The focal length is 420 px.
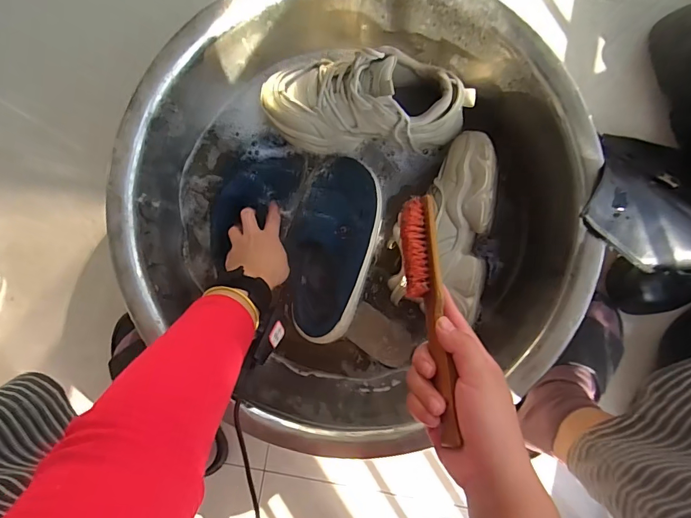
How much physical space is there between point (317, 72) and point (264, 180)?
0.534 feet

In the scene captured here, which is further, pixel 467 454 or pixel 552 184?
pixel 552 184

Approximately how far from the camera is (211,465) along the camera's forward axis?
620mm

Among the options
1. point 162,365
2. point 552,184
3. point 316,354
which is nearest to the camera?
point 162,365

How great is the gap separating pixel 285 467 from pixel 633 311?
578mm

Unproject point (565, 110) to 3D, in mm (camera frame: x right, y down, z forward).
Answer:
(253, -171, 483)

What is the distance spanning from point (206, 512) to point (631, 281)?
0.719 meters

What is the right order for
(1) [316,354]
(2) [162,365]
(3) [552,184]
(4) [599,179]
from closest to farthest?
(2) [162,365]
(4) [599,179]
(3) [552,184]
(1) [316,354]

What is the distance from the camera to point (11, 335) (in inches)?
26.30

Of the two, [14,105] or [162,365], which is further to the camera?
[14,105]

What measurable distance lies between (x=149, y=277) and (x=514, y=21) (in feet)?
1.678

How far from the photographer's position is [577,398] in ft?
1.773

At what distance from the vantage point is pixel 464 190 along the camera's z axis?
52.6 cm

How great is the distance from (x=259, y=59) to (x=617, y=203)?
476 millimetres

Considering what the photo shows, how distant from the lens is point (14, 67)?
69.1cm

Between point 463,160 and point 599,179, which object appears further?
point 463,160

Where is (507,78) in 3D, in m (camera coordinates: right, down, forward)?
(0.204, -0.227, 0.526)

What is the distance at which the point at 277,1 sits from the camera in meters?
0.486

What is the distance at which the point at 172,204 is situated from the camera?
0.602m

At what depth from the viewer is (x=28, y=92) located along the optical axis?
69.8 cm

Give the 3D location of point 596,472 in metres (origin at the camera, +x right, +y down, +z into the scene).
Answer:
(0.259, 0.220, 0.434)

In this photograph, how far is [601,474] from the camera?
42.6 centimetres

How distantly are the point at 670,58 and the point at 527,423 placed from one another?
0.568 m
